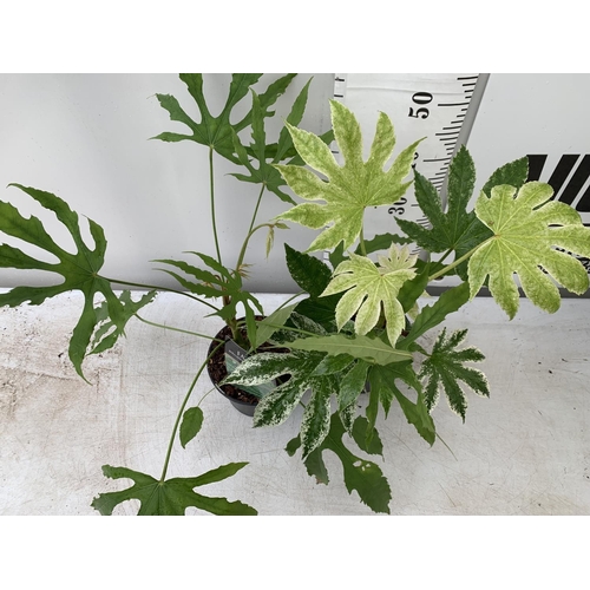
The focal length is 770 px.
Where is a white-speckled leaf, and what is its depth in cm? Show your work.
Position in the image: (345, 178)
Edges: (308, 250), (389, 120)
Size in the image = sqrt((389 - 308)^2 + (250 - 120)^2) = 153 px
Actual size ≈ 17.4 cm
Depth = focal length * actual size / size in the image = 770 * 17.4 / 153 = 87.6 cm
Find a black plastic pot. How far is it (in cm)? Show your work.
Position in the image: (235, 401)
Edges: (212, 340), (246, 414)
Size in the image = sqrt((246 - 212)^2 + (414 - 340)^2) = 81 px
Actual size ≈ 12.8 cm
Depth = focal length * actual size / size in the image = 770 * 12.8 / 81 = 121.7 cm
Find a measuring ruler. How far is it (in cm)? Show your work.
Position in the image: (413, 123)
Edges: (393, 231), (423, 74)
Size in the image = sqrt((423 - 393)^2 + (231 - 74)^2) = 160 px
Actual size ≈ 23.5 cm
Depth = focal length * actual size / size in the image = 770 * 23.5 / 160 = 113.1 cm
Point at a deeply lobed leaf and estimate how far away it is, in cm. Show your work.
Position in the image: (171, 493)
Edges: (98, 495), (256, 511)
Size in the image = sqrt((256 - 98)^2 + (511 - 495)^2) = 159 px
Actual size ≈ 20.7 cm
Depth = focal length * actual size / size in the image = 770 * 20.7 / 159 = 100.2 cm
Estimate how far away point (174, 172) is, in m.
1.27
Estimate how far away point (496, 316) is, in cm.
139.7
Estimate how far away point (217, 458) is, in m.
1.24
